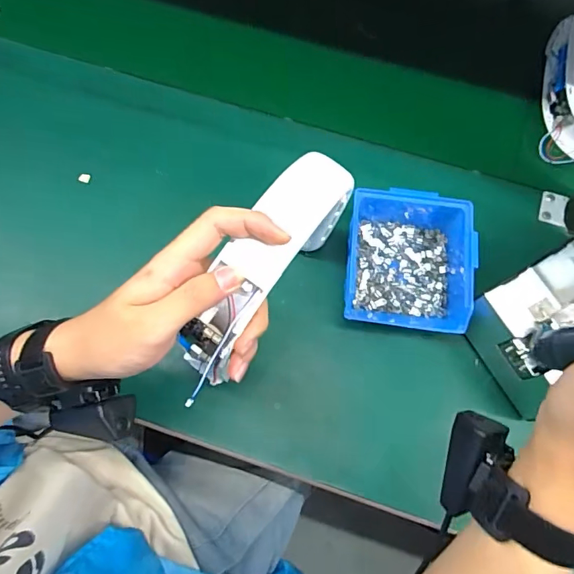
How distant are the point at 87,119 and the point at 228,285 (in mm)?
398

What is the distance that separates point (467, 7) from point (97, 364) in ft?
5.250

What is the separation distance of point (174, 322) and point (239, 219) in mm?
76

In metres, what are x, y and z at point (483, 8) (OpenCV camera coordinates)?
(0.605, -0.857, 1.416)

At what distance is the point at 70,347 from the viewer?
0.307 metres

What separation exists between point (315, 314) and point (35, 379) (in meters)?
0.279

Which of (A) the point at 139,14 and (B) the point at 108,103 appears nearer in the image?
(B) the point at 108,103

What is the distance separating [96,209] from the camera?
0.531 m

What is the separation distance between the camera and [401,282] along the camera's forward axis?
1.641 feet

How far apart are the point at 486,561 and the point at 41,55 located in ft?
2.303

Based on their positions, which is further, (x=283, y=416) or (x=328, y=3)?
(x=328, y=3)

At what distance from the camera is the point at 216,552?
52.2cm

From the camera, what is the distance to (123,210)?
53.1 cm

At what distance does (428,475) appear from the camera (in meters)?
0.454

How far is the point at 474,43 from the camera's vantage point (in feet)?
4.911

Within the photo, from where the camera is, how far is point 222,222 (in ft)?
0.939

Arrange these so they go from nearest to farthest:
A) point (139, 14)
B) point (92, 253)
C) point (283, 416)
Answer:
point (283, 416), point (92, 253), point (139, 14)

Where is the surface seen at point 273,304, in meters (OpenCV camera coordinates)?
(-0.015, 0.019, 0.498)

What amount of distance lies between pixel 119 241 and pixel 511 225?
46.5 cm

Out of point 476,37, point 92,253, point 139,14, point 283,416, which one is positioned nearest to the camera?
point 283,416

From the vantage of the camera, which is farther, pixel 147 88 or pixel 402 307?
pixel 147 88

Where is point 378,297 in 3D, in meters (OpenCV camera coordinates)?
(0.097, 0.011, 0.486)

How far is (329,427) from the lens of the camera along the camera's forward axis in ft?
1.525
